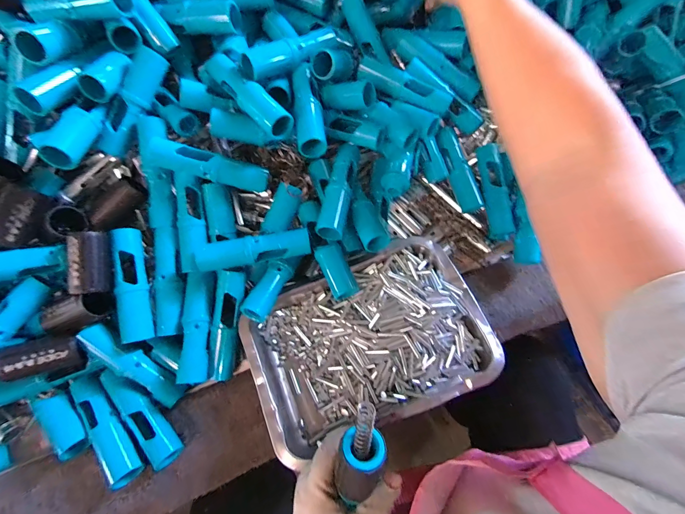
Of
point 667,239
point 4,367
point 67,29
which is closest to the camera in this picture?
point 667,239

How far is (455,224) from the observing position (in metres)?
0.439

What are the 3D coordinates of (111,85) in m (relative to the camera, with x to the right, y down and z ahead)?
(-0.240, -0.178, 0.331)

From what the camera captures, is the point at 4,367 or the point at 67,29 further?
the point at 67,29

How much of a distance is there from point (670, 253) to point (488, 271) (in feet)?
0.710

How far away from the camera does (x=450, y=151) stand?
1.374 feet

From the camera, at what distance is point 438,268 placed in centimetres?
38.3

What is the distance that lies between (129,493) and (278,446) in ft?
0.533

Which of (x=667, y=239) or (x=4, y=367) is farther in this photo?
(x=4, y=367)

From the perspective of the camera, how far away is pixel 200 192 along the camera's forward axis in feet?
1.194

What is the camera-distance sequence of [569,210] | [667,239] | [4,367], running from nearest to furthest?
1. [667,239]
2. [569,210]
3. [4,367]

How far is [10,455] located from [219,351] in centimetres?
25.3

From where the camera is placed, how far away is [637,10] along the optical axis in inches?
16.55

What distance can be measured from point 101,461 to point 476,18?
21.98 inches

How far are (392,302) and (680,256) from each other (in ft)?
0.753

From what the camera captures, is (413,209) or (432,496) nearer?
(432,496)

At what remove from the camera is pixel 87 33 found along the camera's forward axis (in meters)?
0.347

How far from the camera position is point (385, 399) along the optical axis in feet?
1.096

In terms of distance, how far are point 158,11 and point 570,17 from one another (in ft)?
1.752

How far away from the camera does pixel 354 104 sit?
36.4 cm

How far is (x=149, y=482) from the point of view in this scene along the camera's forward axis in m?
0.321

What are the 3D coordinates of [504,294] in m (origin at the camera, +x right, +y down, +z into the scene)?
(0.202, 0.047, 0.396)

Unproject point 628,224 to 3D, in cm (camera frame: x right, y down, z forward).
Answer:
(18.9, -2.1, 21.0)
